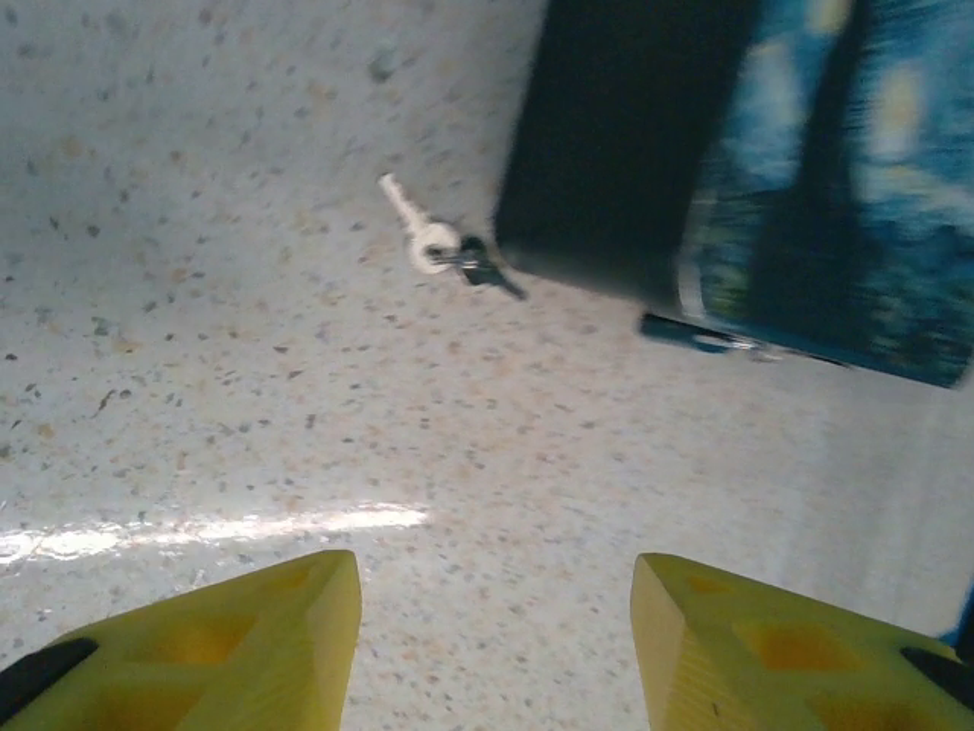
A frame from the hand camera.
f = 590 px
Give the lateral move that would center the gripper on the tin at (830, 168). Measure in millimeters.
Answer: right by 75 millimeters
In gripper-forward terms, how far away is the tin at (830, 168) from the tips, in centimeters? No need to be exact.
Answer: approx. 7 centimeters
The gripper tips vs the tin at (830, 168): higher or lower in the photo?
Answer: lower
